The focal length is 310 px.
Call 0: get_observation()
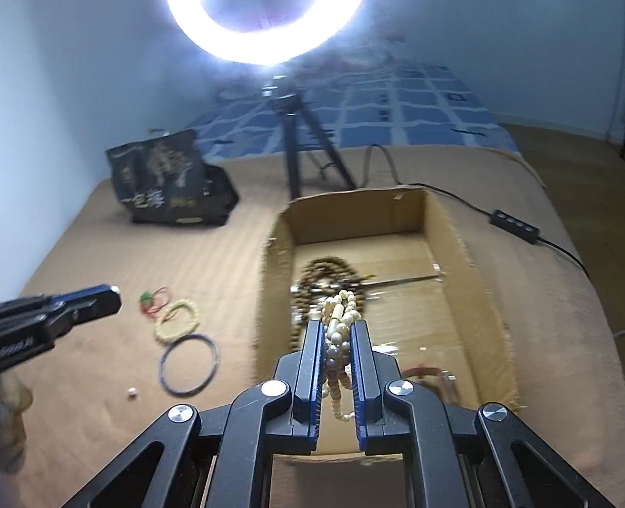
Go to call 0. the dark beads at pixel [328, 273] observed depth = 0.313 m
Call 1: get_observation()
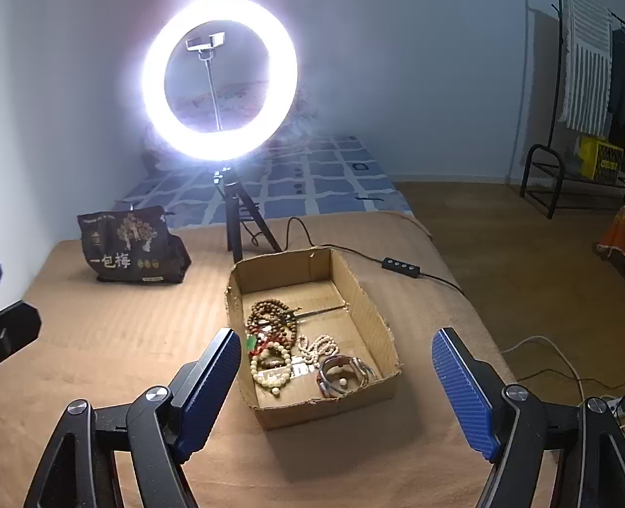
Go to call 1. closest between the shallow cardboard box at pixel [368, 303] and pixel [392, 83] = The shallow cardboard box at pixel [368, 303]
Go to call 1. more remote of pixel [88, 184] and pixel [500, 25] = Pixel [500, 25]
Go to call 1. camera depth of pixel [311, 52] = 1.386 m
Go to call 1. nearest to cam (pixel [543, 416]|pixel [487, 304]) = Pixel [543, 416]
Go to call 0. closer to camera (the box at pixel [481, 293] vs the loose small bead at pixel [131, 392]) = The box
